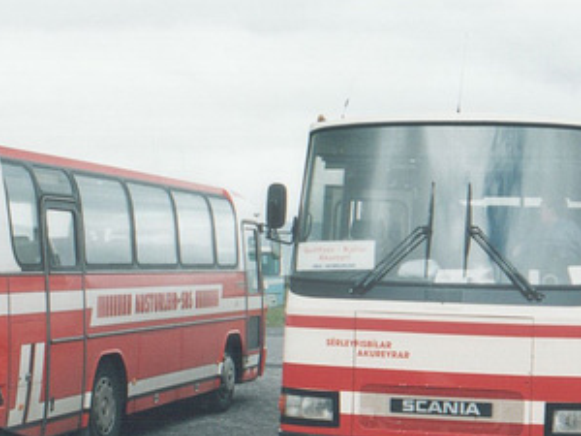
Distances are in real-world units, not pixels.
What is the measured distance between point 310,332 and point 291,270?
0.55 meters

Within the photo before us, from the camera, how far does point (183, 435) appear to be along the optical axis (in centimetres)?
1302

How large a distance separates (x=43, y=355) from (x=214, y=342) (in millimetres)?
4878

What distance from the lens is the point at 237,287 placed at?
1556 centimetres

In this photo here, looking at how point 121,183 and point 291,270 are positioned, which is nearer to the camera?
point 291,270

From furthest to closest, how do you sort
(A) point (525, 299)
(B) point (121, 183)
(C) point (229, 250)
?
(C) point (229, 250) > (B) point (121, 183) > (A) point (525, 299)

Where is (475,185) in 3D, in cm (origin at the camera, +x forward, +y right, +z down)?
(830, 128, -23)

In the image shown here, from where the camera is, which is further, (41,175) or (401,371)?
(41,175)

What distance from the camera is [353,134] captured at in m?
8.62

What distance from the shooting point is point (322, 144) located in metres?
8.70

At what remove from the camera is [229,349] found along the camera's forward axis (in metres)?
15.6

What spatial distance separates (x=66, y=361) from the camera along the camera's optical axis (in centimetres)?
1048

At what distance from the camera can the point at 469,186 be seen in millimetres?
8307

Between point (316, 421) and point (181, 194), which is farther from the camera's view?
point (181, 194)

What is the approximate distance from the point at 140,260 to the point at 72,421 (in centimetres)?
230

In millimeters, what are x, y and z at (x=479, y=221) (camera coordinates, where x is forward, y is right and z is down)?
(8193, 1291, 28)

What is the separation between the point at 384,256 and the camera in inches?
326

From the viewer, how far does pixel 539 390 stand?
26.1 ft

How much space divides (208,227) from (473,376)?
7.17 metres

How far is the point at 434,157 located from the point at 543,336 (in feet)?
4.78

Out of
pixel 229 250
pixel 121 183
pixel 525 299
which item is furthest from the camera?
pixel 229 250

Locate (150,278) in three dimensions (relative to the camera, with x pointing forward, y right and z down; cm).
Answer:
(1263, -151, 64)

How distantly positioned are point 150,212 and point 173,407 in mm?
3844
